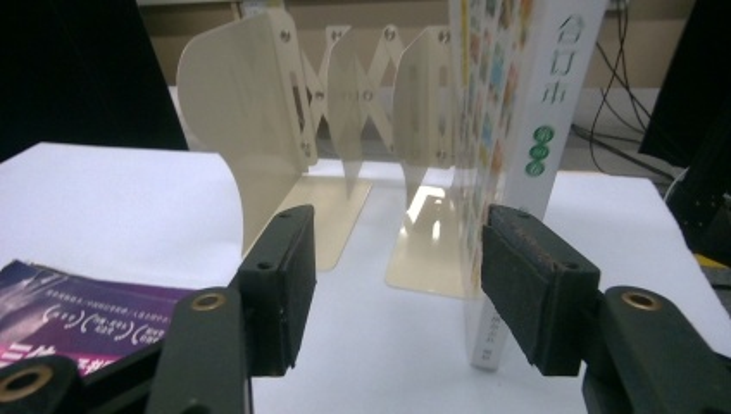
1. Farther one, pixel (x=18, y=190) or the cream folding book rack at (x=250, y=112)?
pixel (x=18, y=190)
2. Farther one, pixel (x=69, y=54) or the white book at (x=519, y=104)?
pixel (x=69, y=54)
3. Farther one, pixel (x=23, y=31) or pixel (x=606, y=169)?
pixel (x=606, y=169)
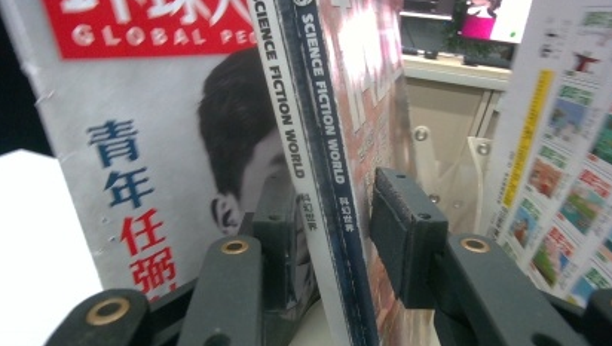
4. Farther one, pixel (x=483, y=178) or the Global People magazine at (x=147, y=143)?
pixel (x=483, y=178)
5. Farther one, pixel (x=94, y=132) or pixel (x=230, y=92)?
pixel (x=230, y=92)
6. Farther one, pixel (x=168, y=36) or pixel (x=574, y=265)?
pixel (x=574, y=265)
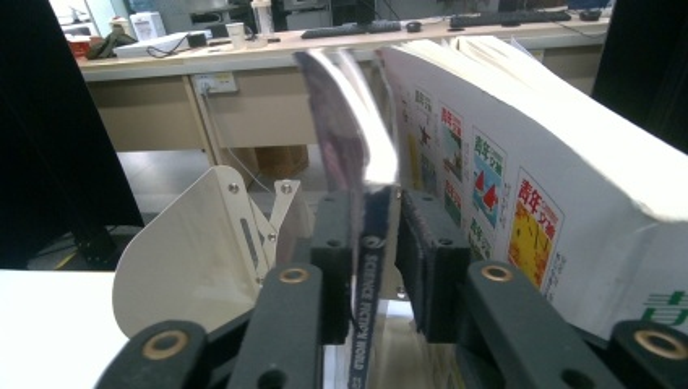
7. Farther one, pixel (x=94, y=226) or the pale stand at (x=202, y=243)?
pixel (x=94, y=226)
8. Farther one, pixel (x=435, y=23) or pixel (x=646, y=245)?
pixel (x=435, y=23)
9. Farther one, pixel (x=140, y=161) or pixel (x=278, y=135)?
pixel (x=140, y=161)
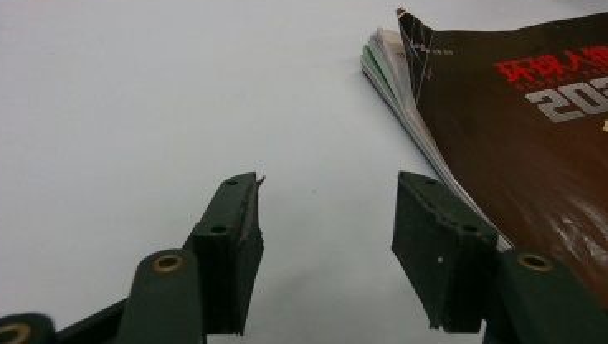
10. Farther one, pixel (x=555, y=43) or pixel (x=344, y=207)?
pixel (x=555, y=43)
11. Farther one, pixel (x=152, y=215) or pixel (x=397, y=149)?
pixel (x=397, y=149)
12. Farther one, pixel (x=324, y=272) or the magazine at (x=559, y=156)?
the magazine at (x=559, y=156)
